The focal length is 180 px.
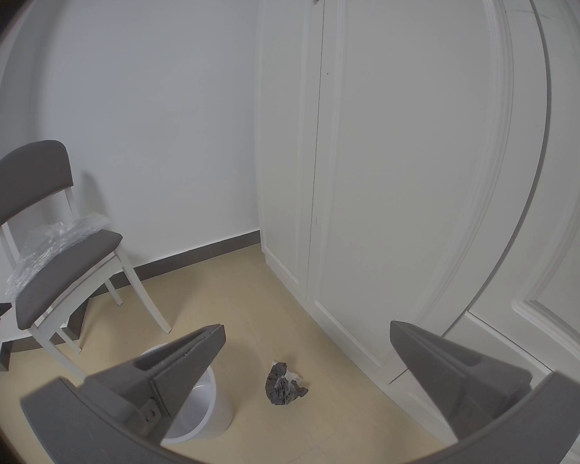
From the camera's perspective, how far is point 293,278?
693mm

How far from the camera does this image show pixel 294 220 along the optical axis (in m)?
0.571

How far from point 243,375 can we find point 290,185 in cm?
62.8

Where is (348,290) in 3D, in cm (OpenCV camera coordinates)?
(14.8, 14.9, 42.9)

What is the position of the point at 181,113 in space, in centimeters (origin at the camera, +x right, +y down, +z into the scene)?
(-48.1, -51.5, 63.6)

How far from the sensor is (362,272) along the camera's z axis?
37.1 centimetres

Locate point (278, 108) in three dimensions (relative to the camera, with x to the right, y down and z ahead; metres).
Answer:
(-0.040, -0.373, 0.481)

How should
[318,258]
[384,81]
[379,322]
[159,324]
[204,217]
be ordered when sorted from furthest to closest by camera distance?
[204,217] → [159,324] → [318,258] → [379,322] → [384,81]

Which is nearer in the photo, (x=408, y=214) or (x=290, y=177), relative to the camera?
(x=408, y=214)

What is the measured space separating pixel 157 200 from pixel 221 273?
18.95 inches

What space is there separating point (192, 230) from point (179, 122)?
527 mm

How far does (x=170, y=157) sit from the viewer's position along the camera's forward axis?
2.282ft

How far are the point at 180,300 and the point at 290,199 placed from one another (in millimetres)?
689

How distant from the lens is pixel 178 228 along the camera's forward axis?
852 mm

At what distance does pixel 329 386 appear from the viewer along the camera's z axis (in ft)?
1.456

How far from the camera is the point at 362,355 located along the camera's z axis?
43.2cm

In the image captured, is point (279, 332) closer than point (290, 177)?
No

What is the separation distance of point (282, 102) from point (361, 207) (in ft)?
1.267

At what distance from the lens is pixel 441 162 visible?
0.606 feet

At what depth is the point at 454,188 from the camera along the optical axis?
0.587ft

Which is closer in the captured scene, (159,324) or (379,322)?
(379,322)

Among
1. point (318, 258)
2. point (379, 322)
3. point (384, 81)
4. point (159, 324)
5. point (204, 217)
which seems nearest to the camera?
point (384, 81)
